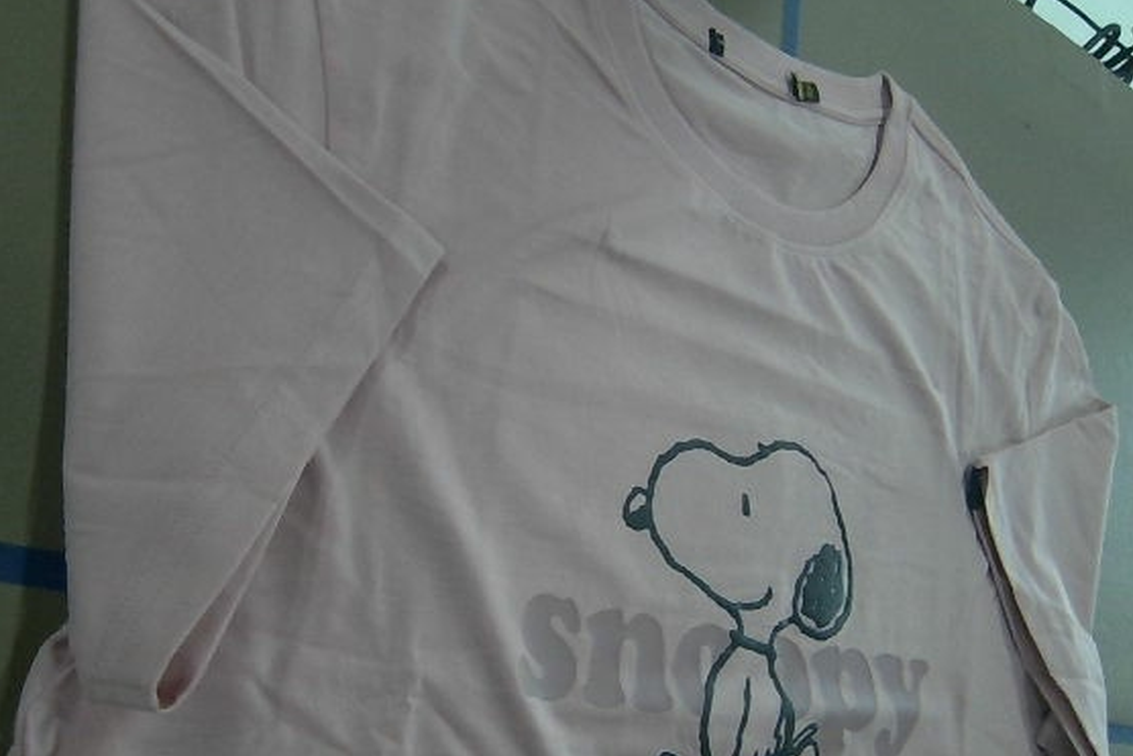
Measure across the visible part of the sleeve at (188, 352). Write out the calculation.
Physical span ≈ 8.9 cm
Opposite edges: (69, 349), (374, 358)
Span in pixels = √((374 − 69)² + (358 − 349)²) = 305 px
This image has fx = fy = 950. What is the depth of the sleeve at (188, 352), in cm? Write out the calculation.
Distance from the camera = focal length × physical span ÷ span in pixels = 950 × 8.9 ÷ 305 = 27.7 cm
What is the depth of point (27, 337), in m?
0.251
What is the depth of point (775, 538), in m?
0.380
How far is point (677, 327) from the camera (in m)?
0.368
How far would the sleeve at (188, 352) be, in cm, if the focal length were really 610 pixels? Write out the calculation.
Distance from the camera = focal length × physical span ÷ span in pixels = 610 × 8.9 ÷ 305 = 17.8 cm
